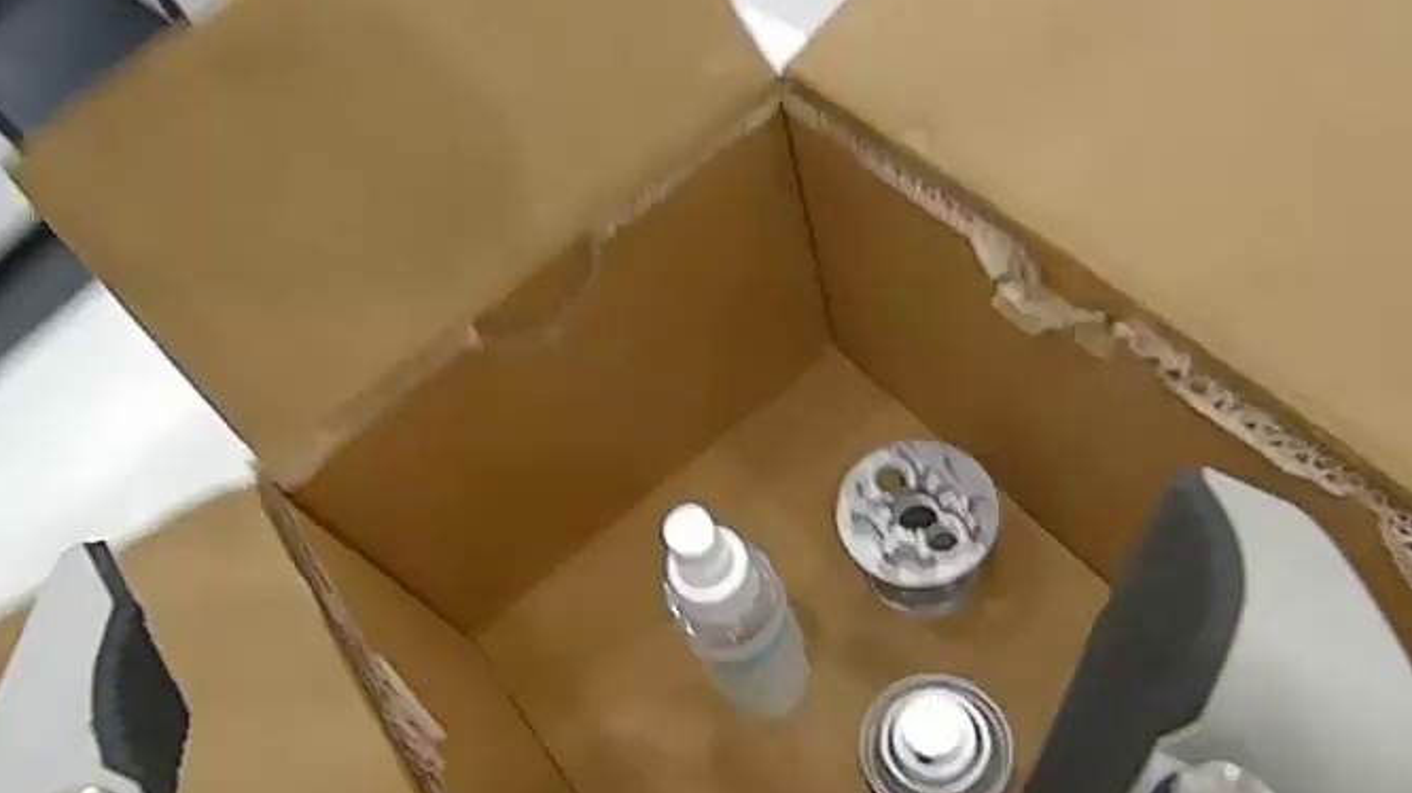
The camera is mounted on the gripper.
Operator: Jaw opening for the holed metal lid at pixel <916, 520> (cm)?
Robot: 6.2 cm
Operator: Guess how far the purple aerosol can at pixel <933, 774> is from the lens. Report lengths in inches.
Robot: 11.3 in
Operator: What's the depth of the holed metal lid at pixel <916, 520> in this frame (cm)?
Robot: 38.5 cm
